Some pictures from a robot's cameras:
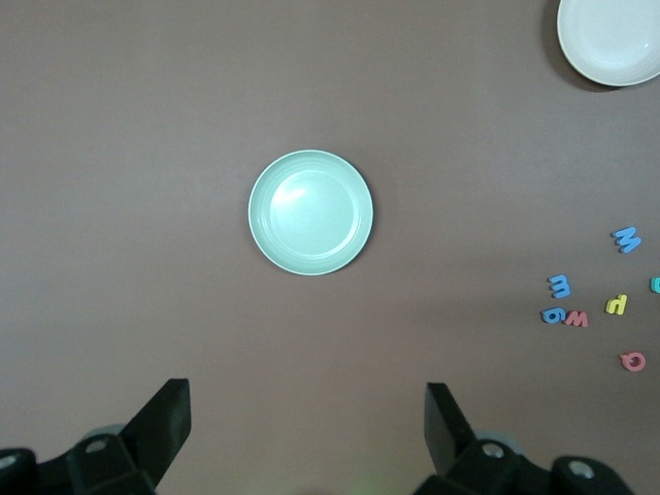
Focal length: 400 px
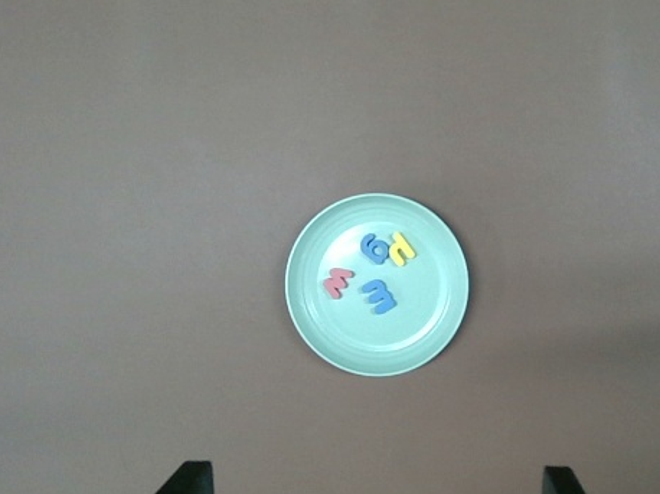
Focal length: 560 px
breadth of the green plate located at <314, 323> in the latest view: 200 mm.
